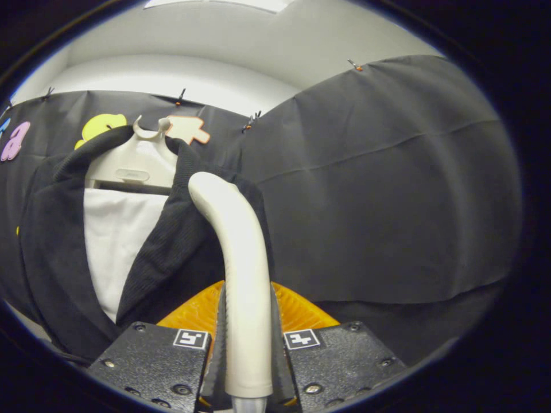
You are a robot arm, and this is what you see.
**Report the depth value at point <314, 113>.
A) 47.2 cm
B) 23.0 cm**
A) 47.2 cm

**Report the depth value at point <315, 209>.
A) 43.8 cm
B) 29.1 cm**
A) 43.8 cm

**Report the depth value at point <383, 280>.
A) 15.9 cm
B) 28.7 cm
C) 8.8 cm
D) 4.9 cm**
B) 28.7 cm

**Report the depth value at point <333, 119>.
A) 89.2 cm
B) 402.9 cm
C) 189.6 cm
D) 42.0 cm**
D) 42.0 cm

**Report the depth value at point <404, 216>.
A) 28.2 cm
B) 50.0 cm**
A) 28.2 cm

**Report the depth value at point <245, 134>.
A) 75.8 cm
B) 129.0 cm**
A) 75.8 cm

